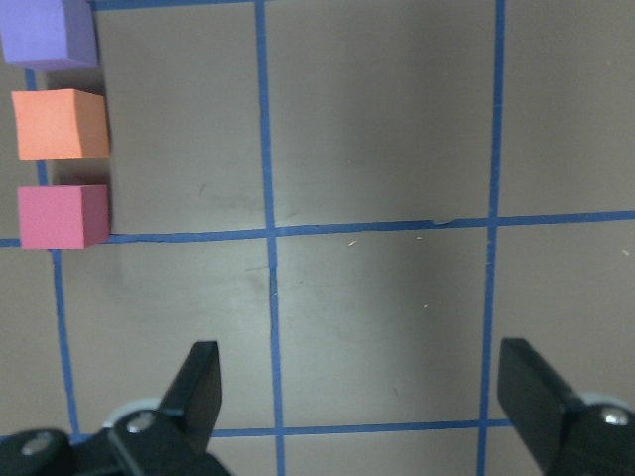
Prompt: From what the wrist cam shows, up or down to be dead-on the purple block near (47,34)? Reply in plain English.
Response: The gripper, to aim squarely at the purple block near (47,34), must move in the image up.

Prompt: So is the orange block near (61,123) left of the fingers, or right of them? Reply in plain English.
Response: To reach the orange block near (61,123), the hand has to go left.

Prompt: The purple block near (47,34): left or right of the hand? Reply in plain English.
Response: With the gripper as reference, the purple block near (47,34) sits to the left.

Prompt: Up-down offset from the TCP line to the orange block near (61,123), per the wrist camera, in centimeters? Reply in plain English.
Response: The vertical component of the orange block near (61,123)'s offset from the gripper axis, in the wrist image, is 8.5 cm up.

Prompt: gripper pushed 10 cm where it points... still short of the purple block near (47,34)?
Response: yep

